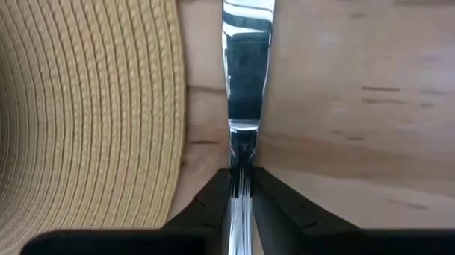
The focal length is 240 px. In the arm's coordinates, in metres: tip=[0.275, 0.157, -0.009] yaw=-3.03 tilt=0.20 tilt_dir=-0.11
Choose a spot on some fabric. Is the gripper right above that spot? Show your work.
Fabric: pixel (80, 69)
Spot straight below the gripper: (241, 176)
Gap right in the image ≈ -0.068 m
Gap up in the image ≈ 0.047 m
Image right, in the arm's axes = (cos(yaw), sin(yaw)) = (cos(-3.03), sin(-3.03)) = (-0.994, -0.111)
Image up, in the arm's axes = (-sin(yaw), cos(yaw)) = (0.111, -0.994)
Move = gap right · image right + gap up · image up = -0.068 · (-0.994, -0.111) + 0.047 · (0.111, -0.994) = (0.073, -0.039) m
Goal = tip + move = (0.275, 0.157) + (0.073, -0.039) = (0.348, 0.118) m
Distance to move = √(0.073² + (-0.039)²) = 0.083 m
Lined up (within 0.02 m)? 0.083 ≥ 0.02, so no
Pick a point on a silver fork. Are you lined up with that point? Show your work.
Silver fork: pixel (248, 14)
Spot straight below the gripper: (241, 176)
Gap right in the image ≈ 0.000 m
Gap up in the image ≈ 0.066 m
Image right, in the arm's axes = (cos(yaw), sin(yaw)) = (cos(-3.03), sin(-3.03)) = (-0.994, -0.111)
Image up, in the arm's axes = (-sin(yaw), cos(yaw)) = (0.111, -0.994)
Move = gap right · image right + gap up · image up = 0.000 · (-0.994, -0.111) + 0.066 · (0.111, -0.994) = (0.007, -0.066) m
Goal = tip + move = (0.275, 0.157) + (0.007, -0.066) = (0.282, 0.091) m
Distance to move = √(0.007² + (-0.066)²) = 0.066 m
Lined up (within 0.02 m)? 0.066 ≥ 0.02, so no
